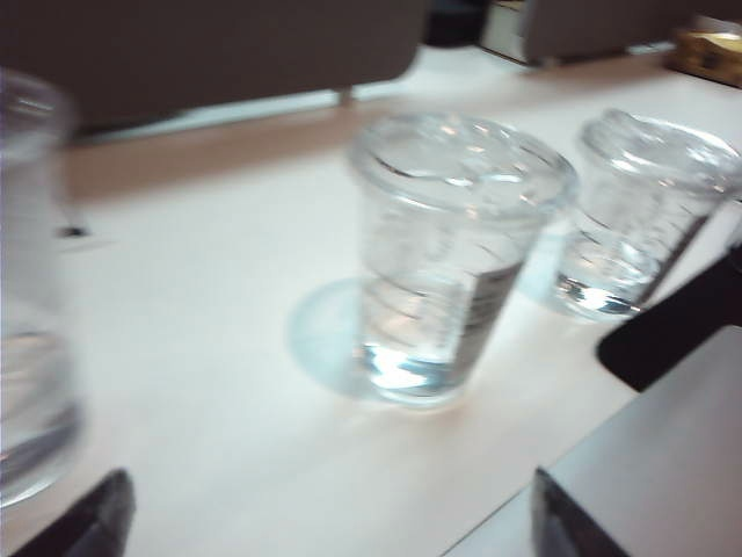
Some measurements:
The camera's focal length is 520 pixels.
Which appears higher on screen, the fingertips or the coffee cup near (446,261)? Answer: the coffee cup near (446,261)
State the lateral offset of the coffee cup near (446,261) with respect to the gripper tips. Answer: 3.4 centimetres to the right
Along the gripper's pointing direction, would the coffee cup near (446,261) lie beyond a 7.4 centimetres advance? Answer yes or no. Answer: yes
